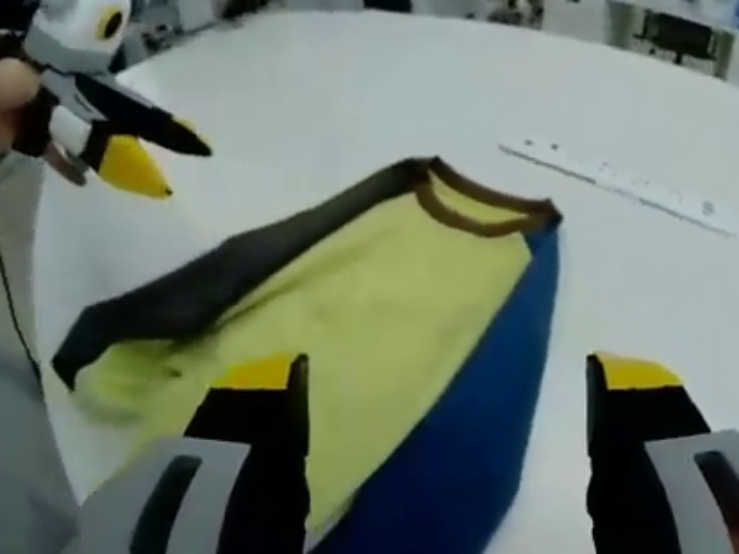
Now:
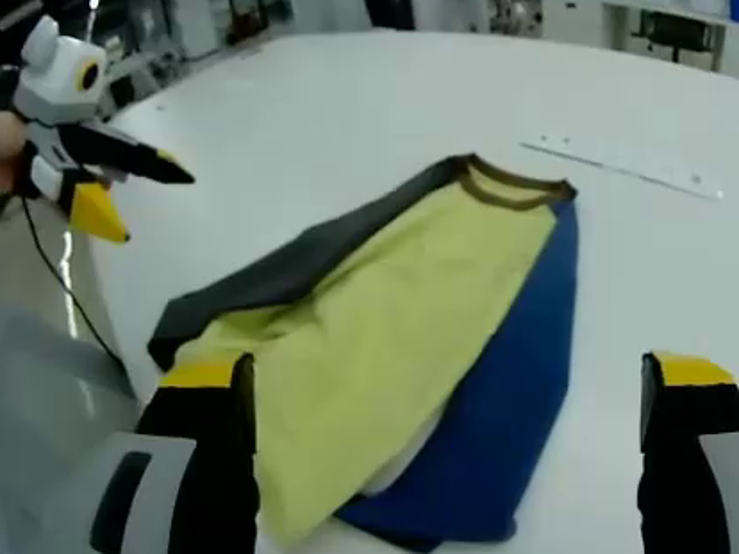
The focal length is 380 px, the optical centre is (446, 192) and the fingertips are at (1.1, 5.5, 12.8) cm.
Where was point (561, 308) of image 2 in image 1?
[529, 366]
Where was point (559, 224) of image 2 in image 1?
[536, 258]
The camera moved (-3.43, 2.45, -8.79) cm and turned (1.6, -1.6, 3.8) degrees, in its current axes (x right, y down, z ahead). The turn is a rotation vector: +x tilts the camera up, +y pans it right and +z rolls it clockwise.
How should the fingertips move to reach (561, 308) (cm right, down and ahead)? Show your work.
Same point in image 1: (529, 366)
Lens distortion: too large to triangulate
Depth ≈ 29.0 cm
Right of the camera ≈ 9.4 cm
Down from the camera ≈ 9.5 cm
Offset = (right, down, depth) − fingertips = (9.4, 9.5, 29.0) − (1.1, 5.5, 12.8) = (8.3, 4.0, 16.2) cm
Between the fingers? no
